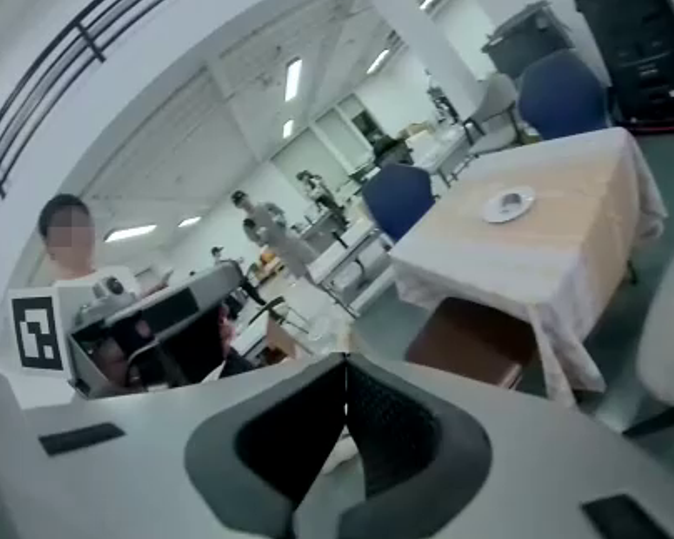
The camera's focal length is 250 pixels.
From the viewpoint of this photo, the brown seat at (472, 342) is sixty-eight centimetres away.
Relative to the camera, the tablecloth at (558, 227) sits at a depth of forty-two centimetres.
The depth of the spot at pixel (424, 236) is eighty-three centimetres.
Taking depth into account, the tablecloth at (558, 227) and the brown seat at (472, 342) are forty centimetres apart.
